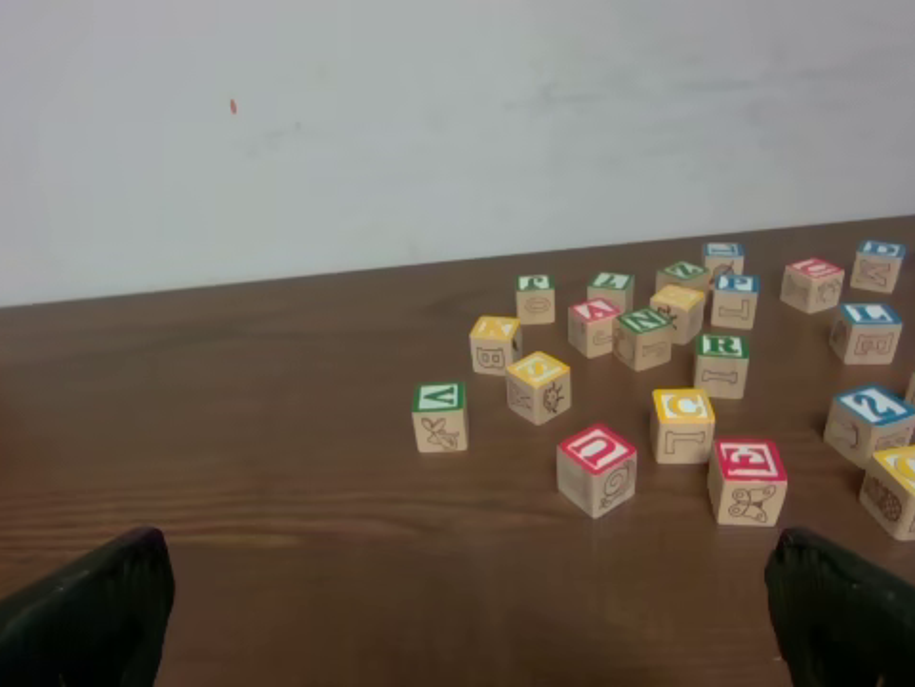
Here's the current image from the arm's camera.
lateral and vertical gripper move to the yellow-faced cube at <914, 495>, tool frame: right by 20 cm, then down by 11 cm
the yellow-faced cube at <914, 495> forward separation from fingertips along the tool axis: 14 cm
